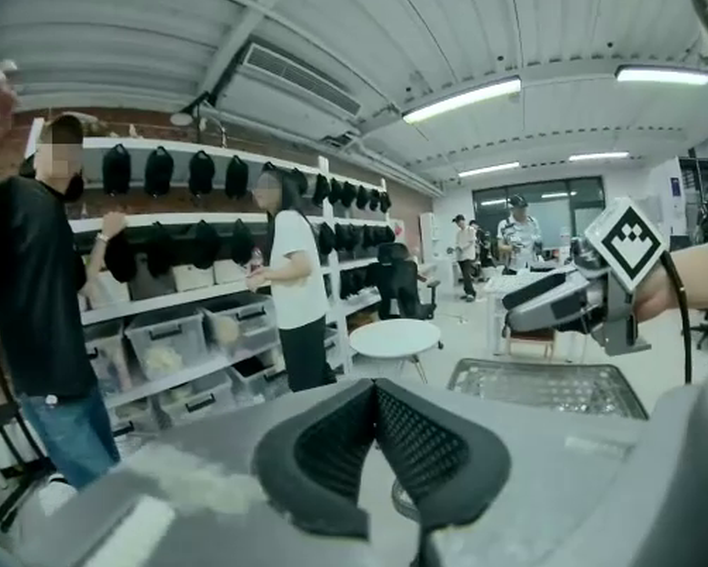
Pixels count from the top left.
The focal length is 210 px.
the basket located at (545, 385) depth (from camera) (feet): 1.7
